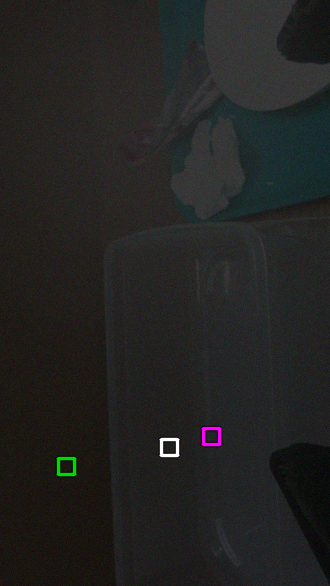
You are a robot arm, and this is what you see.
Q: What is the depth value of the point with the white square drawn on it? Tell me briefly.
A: Roughly 38.7 centimeters.
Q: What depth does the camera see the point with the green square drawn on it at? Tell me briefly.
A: Somewhere near 60.0 centimeters.
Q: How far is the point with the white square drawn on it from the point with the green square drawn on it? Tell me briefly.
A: It comes to 28.1 centimeters.
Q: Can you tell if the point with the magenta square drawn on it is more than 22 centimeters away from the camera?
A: yes
